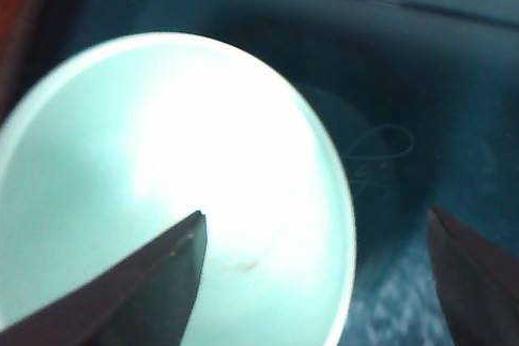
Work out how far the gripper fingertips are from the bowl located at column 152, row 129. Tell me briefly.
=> The bowl located at column 152, row 129 sits 93 mm from the gripper's fingertips.
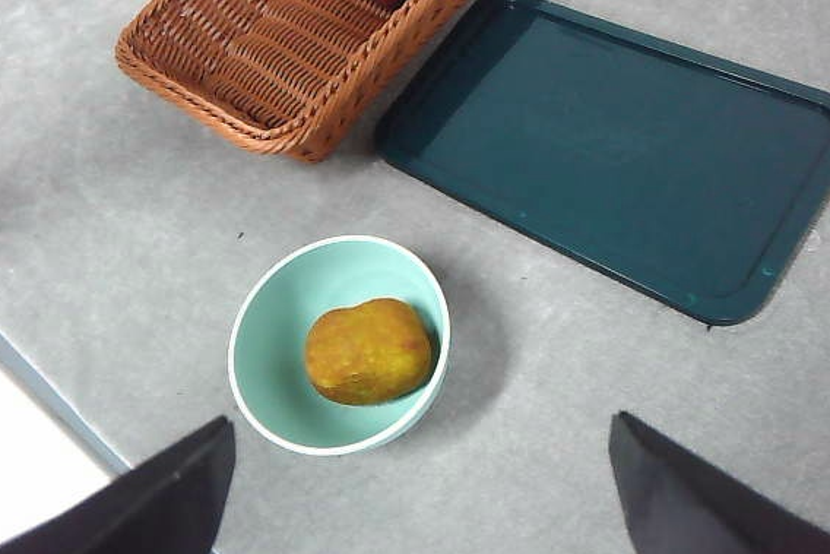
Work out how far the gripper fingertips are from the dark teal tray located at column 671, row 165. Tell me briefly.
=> The dark teal tray located at column 671, row 165 sits 327 mm from the gripper's fingertips.
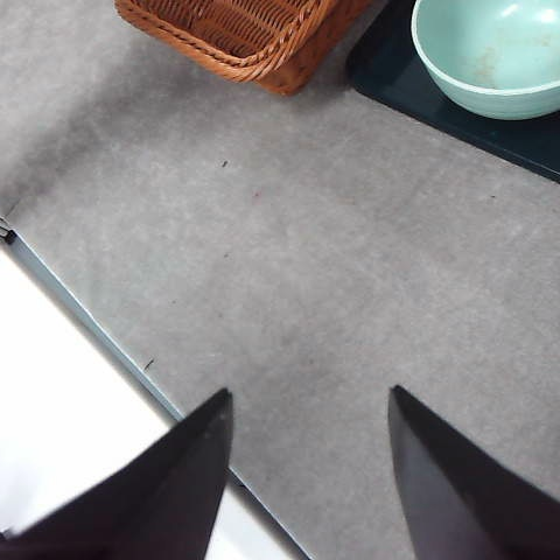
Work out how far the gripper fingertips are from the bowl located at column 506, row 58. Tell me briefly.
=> The bowl located at column 506, row 58 sits 306 mm from the gripper's fingertips.
